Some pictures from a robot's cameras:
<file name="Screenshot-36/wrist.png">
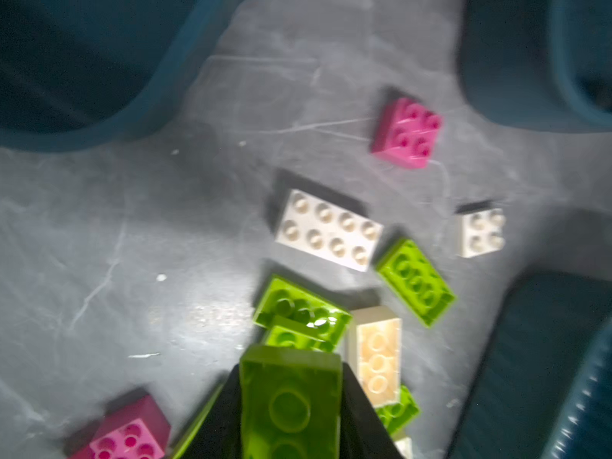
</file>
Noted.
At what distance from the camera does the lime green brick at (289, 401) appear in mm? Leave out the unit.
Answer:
68
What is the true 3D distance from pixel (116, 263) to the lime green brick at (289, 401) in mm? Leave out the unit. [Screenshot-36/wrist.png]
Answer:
140
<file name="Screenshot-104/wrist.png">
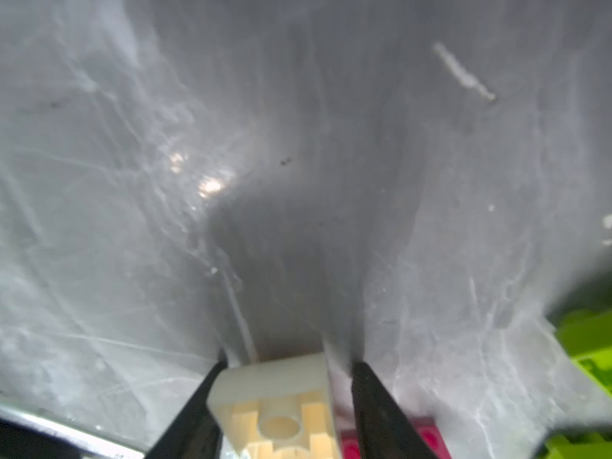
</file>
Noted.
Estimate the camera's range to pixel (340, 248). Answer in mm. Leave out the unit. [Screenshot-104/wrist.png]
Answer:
74
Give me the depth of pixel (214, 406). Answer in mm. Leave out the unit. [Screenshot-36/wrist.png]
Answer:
64
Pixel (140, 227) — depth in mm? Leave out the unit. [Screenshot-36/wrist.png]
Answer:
150
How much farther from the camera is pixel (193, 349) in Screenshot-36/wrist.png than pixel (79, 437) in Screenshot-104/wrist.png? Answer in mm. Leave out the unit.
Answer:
68
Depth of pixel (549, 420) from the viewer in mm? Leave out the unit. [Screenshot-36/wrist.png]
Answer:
171
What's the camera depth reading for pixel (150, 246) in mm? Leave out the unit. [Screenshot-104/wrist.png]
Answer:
70
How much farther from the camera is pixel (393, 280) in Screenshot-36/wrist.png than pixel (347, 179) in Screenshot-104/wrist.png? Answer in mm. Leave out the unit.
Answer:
127
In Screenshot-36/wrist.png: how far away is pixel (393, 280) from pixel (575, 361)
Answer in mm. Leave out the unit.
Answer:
117
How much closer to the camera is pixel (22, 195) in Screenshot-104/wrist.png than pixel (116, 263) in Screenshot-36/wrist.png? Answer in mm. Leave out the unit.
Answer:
88
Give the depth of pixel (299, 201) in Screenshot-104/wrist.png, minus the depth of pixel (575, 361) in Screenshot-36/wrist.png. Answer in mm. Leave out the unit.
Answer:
-102
